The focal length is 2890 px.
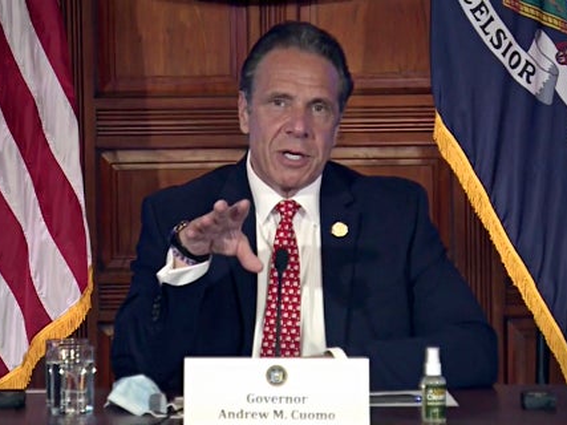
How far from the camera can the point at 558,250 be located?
27.4ft

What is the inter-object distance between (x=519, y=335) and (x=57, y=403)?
8.56ft

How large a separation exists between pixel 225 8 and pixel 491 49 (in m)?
0.79

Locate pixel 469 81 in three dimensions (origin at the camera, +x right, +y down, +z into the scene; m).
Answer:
(0.53, -0.37, 8.25)

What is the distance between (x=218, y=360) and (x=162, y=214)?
225cm

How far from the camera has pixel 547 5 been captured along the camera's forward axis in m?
8.24

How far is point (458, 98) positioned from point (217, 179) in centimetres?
74

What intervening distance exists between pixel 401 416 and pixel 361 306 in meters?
1.72

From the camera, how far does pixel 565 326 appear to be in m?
8.40

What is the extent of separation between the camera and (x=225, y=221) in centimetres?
670

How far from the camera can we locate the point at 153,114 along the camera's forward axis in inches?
330

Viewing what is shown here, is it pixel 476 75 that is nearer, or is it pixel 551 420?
pixel 551 420

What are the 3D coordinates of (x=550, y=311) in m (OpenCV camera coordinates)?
(0.77, 0.29, 8.40)

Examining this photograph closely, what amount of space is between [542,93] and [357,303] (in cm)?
89

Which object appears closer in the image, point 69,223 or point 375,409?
point 375,409

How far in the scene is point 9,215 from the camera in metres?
8.18

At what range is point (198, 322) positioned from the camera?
7574 millimetres

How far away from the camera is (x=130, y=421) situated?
6.14 meters

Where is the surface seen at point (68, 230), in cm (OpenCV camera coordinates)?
(-61, 5, 818)

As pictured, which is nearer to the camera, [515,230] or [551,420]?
[551,420]

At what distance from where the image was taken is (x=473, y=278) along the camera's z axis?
337 inches
